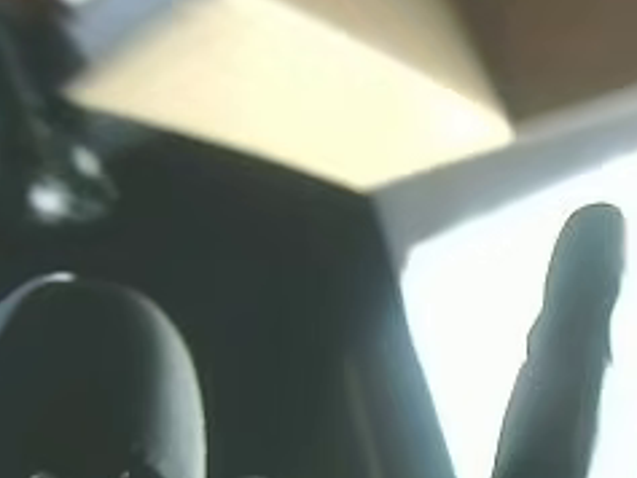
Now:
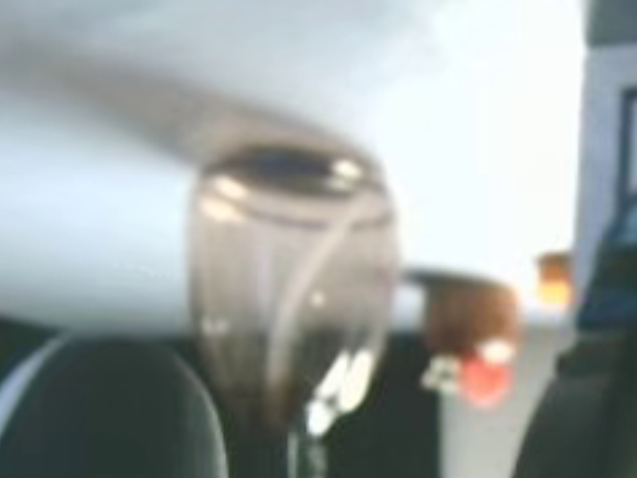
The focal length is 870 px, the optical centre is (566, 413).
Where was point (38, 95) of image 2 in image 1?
out of view
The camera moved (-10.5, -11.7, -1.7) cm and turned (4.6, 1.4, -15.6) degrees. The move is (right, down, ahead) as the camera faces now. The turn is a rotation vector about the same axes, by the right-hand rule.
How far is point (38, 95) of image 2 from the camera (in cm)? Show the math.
Match in image 1: out of view, so can't triangulate
Estimated depth ≈ 30.7 cm
